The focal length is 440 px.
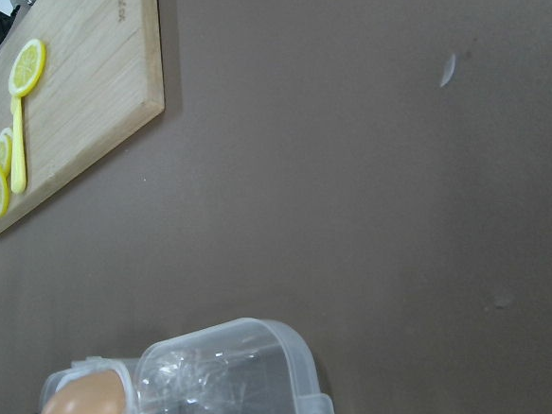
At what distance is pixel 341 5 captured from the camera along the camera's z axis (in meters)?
0.220

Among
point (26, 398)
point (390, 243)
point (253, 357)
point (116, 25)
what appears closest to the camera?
point (390, 243)

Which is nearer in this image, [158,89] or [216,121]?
[216,121]

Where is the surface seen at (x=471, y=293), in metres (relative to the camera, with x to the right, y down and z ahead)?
(0.070, 0.031, 0.158)

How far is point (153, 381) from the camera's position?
23.1 cm

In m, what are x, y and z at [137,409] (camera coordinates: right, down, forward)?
(-0.071, 0.104, 0.222)

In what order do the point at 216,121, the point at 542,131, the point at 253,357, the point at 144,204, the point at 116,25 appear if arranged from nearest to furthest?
the point at 542,131
the point at 253,357
the point at 216,121
the point at 144,204
the point at 116,25

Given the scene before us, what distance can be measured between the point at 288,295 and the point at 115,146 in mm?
209

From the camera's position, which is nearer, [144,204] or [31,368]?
[144,204]

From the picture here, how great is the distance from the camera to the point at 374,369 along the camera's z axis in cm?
17.6

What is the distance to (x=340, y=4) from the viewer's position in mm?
221

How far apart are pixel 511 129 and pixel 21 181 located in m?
0.410

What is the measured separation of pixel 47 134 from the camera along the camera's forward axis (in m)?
0.399

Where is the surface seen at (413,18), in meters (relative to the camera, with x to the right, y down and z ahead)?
(0.060, -0.082, 0.192)

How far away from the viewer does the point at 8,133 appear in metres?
0.461

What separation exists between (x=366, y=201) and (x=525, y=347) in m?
0.080

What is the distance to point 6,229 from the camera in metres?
0.483

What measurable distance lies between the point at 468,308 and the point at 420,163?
5.9 cm

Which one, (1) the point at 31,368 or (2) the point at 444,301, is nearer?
(2) the point at 444,301

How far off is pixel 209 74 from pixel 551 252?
0.217 meters

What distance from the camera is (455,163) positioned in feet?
0.556

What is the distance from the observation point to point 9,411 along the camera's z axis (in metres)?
0.398

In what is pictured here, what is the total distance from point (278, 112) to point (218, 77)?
6.3cm
